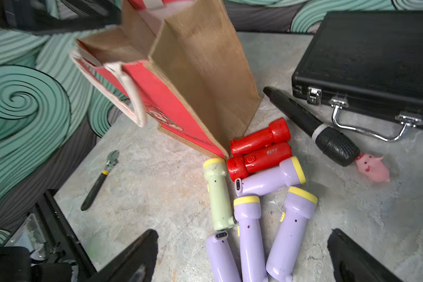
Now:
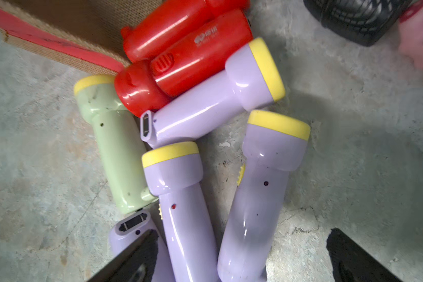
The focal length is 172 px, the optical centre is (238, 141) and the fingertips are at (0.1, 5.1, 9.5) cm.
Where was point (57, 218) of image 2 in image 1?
[162, 232]
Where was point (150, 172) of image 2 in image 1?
[237, 208]
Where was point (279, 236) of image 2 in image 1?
[300, 260]
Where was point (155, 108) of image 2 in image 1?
[241, 177]
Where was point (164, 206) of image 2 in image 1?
[242, 227]
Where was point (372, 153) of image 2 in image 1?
[350, 218]
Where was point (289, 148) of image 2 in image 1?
[308, 206]
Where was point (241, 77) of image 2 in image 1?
[286, 170]
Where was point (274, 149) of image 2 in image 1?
[300, 205]
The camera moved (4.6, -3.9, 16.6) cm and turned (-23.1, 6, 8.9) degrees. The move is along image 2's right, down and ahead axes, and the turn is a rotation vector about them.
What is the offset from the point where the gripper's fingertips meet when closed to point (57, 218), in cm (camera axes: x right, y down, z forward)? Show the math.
Match in image 1: (162, 232)
Lens distortion: small
Corrected for the turn = (162, 232) rotated by (23.1, -6, -8.9) degrees = (160, 168)
Disparity in x = 160 − 57 = 103 px
Pixels from centre = 160 − 238 = -78 px
Depth = (focal length × move right − pixels from centre × move ahead) / disparity = (172 × 4.6 − (-78) × 16.6) / 103 = (791.2 − (-1294.8)) / 103 = 2086 / 103 = 20.3 cm
Right of the camera ≈ -21.4 cm
Down from the camera ≈ 8.5 cm
From the fingertips = (right, down, depth) − fingertips = (-21.4, 8.5, 20.3) − (0.1, 5.1, 9.5) = (-21.5, 3.4, 10.8) cm
Between the fingers? no
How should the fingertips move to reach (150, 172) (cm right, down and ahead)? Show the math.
Match in image 1: (237, 208)
Lens distortion: small
Corrected for the turn = (237, 208) rotated by (23.1, -6, -8.9) degrees = (224, 137)
Disparity in x = 224 − 150 = 74 px
Pixels from centre = 224 − 238 = -14 px
Depth = (focal length × move right − pixels from centre × move ahead) / disparity = (172 × 4.6 − (-14) × 16.6) / 74 = (791.2 − (-232.4)) / 74 = 1023.6 / 74 = 13.8 cm
Right of the camera ≈ -7.1 cm
Down from the camera ≈ 2.3 cm
From the fingertips = (right, down, depth) − fingertips = (-7.1, 2.3, 13.8) − (0.1, 5.1, 9.5) = (-7.2, -2.8, 4.3) cm
Between the fingers? no
